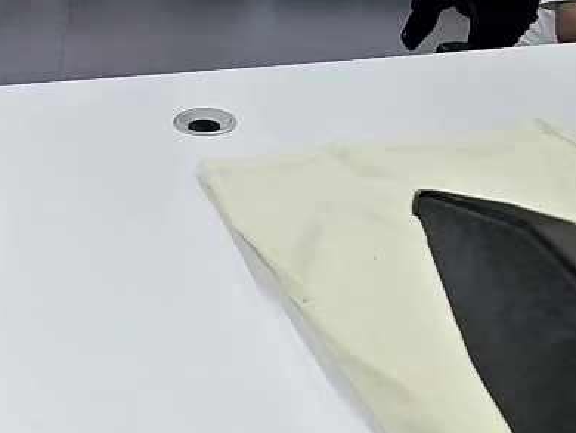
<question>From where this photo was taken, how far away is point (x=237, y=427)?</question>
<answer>Point (x=237, y=427) sits about 19.2 cm away.</answer>
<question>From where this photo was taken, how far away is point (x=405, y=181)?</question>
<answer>Point (x=405, y=181) sits about 38.3 cm away.</answer>
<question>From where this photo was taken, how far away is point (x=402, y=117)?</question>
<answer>Point (x=402, y=117) sits about 49.3 cm away.</answer>
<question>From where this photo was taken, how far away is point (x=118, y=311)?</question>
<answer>Point (x=118, y=311) sits about 23.6 cm away.</answer>
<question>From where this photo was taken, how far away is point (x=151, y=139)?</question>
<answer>Point (x=151, y=139) sits about 40.2 cm away.</answer>
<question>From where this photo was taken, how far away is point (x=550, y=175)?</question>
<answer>Point (x=550, y=175) sits about 41.4 cm away.</answer>
